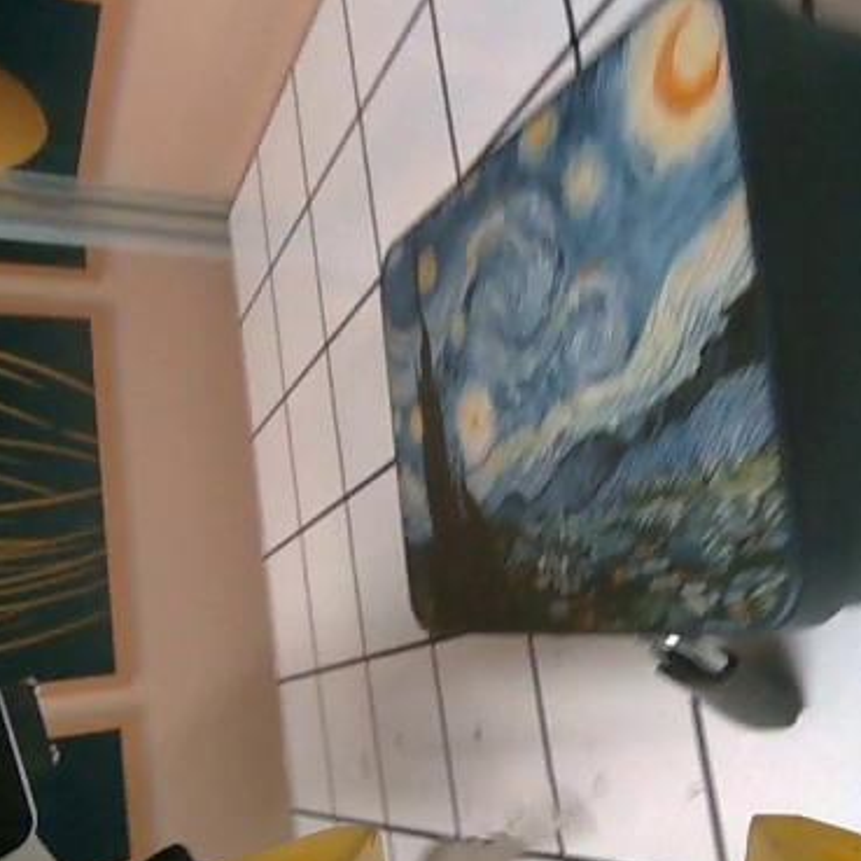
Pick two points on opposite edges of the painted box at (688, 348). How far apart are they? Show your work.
True size ≈ 12.5 cm
Opposite edges: (647, 10), (724, 632)
Size in the image = √((724 - 647)² + (632 - 10)²) = 627 px
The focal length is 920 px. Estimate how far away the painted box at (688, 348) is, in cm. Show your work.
Distance from the camera = focal length × true size / size in the image = 920 × 12.5 / 627 = 18.3 cm
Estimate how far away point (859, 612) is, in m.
0.241
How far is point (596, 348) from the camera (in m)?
0.207
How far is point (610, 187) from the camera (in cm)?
19.9
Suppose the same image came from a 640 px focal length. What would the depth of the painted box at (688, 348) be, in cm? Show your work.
Distance from the camera = focal length × true size / size in the image = 640 × 12.5 / 627 = 12.8 cm
